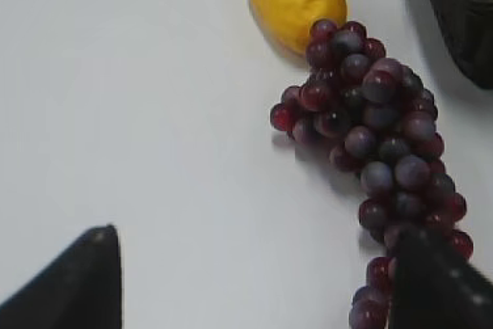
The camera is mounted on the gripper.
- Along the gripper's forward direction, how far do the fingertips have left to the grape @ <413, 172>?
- 19.9 cm
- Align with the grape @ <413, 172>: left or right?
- right
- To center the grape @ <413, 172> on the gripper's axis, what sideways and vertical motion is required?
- right: 8.4 cm, down: 7.9 cm
